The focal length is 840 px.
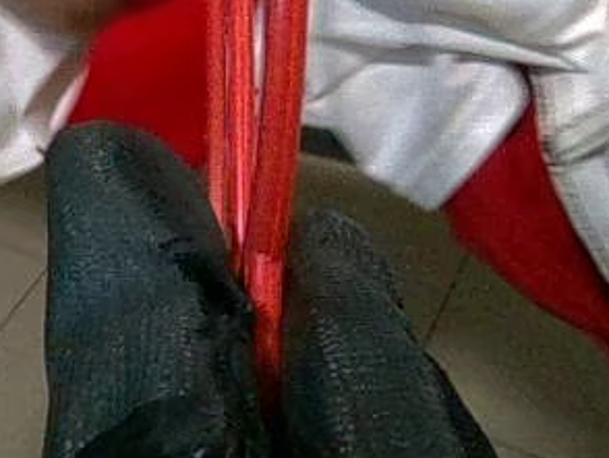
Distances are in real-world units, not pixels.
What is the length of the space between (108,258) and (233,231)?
0.019 meters

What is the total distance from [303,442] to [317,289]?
0.015 meters

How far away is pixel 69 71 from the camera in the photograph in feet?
0.987

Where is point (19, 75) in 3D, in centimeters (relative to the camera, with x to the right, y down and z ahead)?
(-10.5, -5.6, 29.4)

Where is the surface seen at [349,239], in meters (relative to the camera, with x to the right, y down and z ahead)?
(0.004, 0.001, 0.082)

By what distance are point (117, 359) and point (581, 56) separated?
196 mm

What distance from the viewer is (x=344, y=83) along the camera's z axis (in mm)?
268

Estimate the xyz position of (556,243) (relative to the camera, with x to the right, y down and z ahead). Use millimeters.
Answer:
(69, 3, 250)

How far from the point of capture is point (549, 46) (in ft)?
0.760

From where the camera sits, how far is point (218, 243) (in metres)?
0.071

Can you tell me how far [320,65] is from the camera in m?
0.270

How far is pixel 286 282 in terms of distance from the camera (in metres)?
0.077

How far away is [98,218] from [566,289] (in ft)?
0.684

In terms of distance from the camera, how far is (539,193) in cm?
24.5

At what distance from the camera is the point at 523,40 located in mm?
234

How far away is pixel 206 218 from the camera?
0.242 feet

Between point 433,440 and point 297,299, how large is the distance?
18 millimetres
